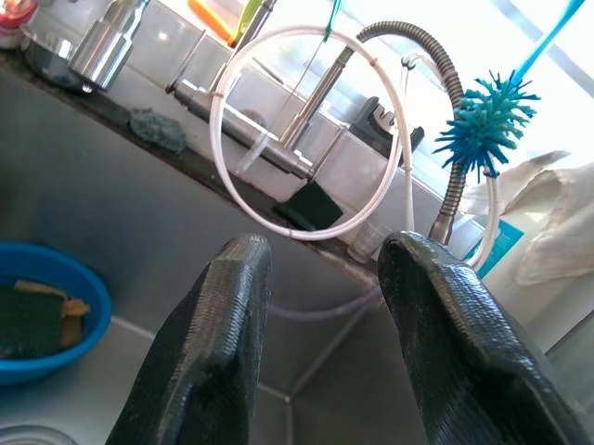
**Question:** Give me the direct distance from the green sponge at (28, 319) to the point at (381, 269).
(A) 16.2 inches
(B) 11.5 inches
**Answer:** A

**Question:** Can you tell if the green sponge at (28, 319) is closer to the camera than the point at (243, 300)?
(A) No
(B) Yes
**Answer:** A

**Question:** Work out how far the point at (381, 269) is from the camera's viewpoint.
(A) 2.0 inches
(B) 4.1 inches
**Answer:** B

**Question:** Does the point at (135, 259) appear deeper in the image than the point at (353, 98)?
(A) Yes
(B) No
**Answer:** B

